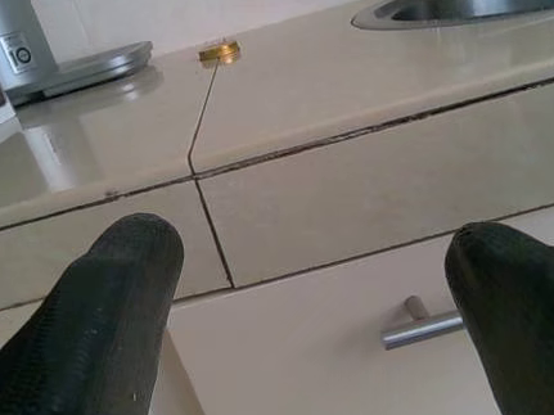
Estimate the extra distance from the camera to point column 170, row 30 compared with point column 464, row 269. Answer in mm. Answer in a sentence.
It's 672 millimeters deeper.
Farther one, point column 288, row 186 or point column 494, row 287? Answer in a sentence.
It would be point column 288, row 186.
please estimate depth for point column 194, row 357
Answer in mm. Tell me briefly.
Around 327 millimeters.
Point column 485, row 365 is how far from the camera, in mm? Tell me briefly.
91 millimeters.
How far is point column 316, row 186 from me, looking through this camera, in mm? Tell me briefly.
Looks like 271 millimeters.
